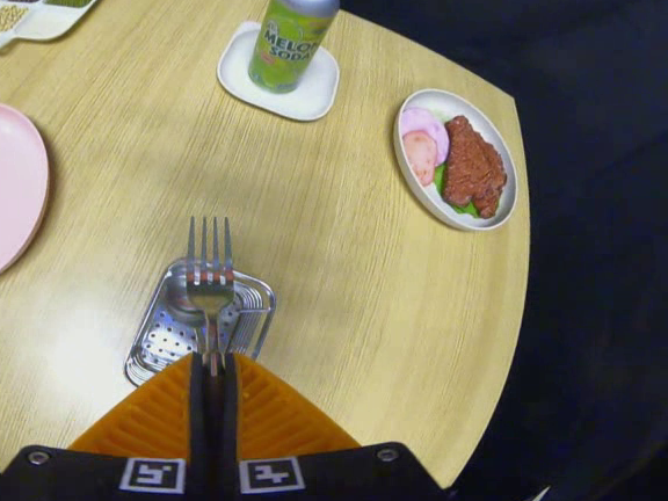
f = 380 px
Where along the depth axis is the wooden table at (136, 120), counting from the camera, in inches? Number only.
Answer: 11.8
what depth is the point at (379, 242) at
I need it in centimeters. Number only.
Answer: 37.2
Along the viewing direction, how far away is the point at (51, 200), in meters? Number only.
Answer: 0.254
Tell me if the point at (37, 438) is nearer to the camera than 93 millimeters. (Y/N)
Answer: N
